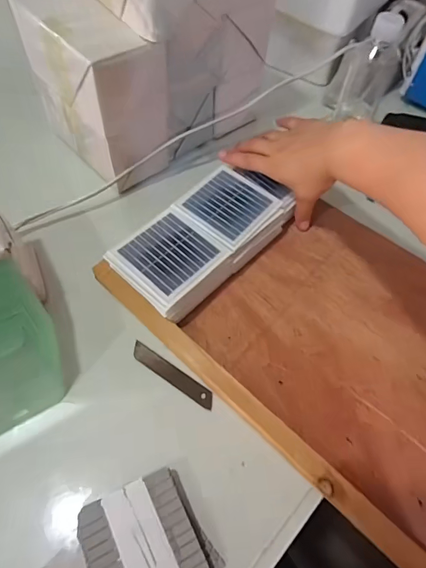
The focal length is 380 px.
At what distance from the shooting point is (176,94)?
467 mm

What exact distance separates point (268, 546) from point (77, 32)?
1.747 feet

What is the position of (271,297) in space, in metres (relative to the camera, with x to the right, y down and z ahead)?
(0.068, 0.016, 0.438)

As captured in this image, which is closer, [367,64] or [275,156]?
[275,156]

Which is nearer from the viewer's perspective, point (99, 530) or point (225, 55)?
point (99, 530)

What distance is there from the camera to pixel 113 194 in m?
0.519

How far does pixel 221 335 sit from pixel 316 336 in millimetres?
105

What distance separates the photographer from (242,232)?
0.424 m

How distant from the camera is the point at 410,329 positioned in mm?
422

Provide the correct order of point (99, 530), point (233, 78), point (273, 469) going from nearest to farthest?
point (99, 530)
point (273, 469)
point (233, 78)

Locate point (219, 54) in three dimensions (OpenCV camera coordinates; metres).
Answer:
(0.008, -0.292, 0.470)

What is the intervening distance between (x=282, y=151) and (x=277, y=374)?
25.9cm

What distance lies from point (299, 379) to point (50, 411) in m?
0.252

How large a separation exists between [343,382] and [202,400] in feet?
0.484

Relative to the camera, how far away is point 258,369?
0.397 m

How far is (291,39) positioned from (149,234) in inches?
20.22

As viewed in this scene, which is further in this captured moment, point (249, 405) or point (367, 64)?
point (367, 64)

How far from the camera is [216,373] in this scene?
377 mm

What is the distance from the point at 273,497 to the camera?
34.3 cm

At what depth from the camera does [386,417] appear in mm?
376

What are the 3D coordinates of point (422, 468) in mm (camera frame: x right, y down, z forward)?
(192, 168, 351)

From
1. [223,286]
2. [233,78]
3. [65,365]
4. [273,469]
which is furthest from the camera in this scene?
[233,78]

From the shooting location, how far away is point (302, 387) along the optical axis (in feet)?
1.278
